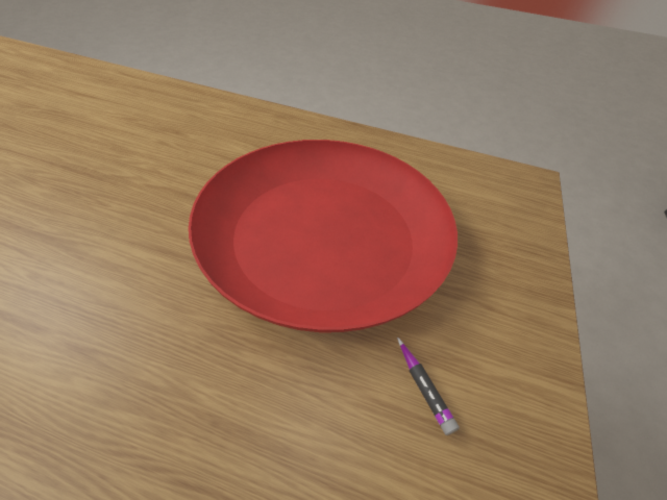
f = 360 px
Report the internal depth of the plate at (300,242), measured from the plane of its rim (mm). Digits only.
34
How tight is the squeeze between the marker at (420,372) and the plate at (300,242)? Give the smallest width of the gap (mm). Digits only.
20
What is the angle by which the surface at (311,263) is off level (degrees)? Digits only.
0
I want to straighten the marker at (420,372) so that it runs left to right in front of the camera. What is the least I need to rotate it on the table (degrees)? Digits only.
67
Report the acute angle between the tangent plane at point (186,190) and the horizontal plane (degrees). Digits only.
0
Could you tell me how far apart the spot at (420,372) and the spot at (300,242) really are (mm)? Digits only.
184
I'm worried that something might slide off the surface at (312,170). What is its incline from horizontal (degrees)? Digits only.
29
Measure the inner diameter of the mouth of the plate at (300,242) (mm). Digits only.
275
